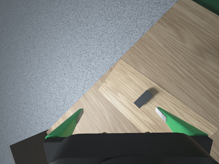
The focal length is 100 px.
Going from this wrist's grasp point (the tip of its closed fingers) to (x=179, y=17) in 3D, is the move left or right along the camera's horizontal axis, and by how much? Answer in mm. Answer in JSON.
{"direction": "right", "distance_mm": 282}

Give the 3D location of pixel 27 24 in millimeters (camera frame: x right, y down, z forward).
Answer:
(-1686, -1174, 1951)

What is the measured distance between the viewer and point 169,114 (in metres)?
0.12

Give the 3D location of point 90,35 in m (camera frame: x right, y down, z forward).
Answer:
(-0.270, -0.663, 1.351)

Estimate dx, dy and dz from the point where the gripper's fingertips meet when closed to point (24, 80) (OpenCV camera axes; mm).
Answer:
(-1686, -80, 1733)

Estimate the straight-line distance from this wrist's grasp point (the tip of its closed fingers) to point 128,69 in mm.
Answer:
351

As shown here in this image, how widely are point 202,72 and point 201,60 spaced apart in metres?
0.05

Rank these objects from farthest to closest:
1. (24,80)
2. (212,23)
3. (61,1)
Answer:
1. (24,80)
2. (61,1)
3. (212,23)

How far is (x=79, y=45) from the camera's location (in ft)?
4.65

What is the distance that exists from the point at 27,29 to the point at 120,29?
6.514 feet

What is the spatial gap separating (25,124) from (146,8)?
8.776 ft

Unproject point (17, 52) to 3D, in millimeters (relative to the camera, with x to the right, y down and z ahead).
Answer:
(-1944, -621, 2022)

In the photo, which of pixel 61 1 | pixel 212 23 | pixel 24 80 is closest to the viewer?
pixel 212 23

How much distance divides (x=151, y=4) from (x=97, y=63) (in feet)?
2.98

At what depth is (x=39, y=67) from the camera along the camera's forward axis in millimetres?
1732

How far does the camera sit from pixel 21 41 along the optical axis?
2.00 meters

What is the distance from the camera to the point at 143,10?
109.3 centimetres

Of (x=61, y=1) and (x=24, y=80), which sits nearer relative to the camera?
(x=61, y=1)

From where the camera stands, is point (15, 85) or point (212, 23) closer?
point (212, 23)

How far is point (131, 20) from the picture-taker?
3.743 ft

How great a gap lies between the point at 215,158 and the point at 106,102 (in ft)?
1.51

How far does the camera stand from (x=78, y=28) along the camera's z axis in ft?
4.72

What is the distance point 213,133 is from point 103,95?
1.501ft

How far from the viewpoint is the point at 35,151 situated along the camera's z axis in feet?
1.81

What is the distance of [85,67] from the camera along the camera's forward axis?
53.32 inches

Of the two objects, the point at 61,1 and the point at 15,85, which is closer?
the point at 61,1
